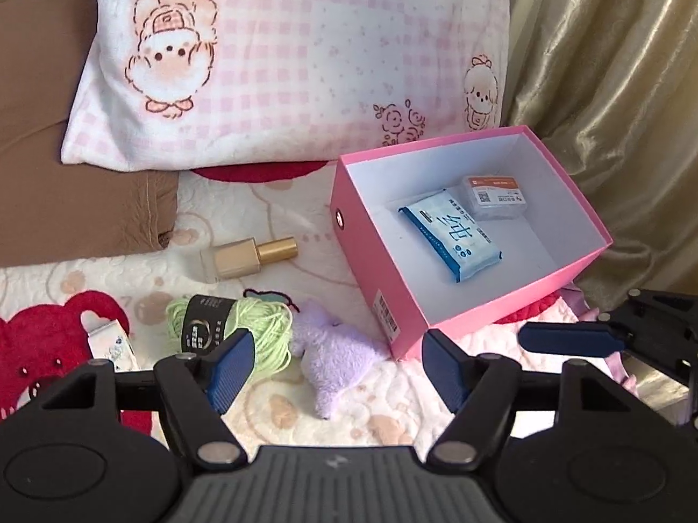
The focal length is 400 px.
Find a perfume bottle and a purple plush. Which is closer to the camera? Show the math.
Perfume bottle: pixel (236, 259), depth ~ 43.1 cm
Purple plush: pixel (335, 353), depth ~ 37.4 cm
Comparison: 37.4 < 43.1
Answer: purple plush
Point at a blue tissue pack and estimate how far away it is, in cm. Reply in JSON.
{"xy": [439, 218], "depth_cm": 49.3}
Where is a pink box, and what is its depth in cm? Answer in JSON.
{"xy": [526, 269], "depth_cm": 49.5}
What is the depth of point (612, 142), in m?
0.64
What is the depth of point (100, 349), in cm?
35.7
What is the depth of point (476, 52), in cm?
54.7
